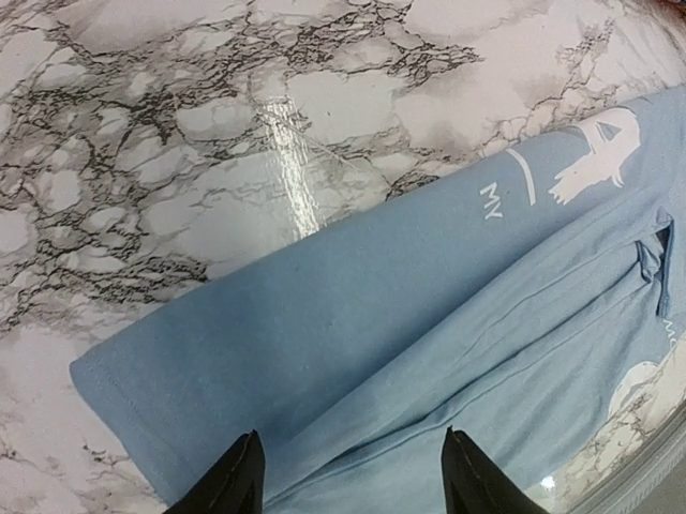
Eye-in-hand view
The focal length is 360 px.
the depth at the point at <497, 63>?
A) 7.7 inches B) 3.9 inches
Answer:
A
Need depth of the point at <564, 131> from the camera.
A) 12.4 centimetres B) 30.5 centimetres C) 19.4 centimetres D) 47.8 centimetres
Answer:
C
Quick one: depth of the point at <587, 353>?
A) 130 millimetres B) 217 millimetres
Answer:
B
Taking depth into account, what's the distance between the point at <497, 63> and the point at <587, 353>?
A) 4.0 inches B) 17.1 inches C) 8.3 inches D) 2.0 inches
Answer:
C
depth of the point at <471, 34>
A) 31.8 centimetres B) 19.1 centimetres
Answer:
B
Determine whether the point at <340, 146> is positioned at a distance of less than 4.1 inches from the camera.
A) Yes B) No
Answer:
B
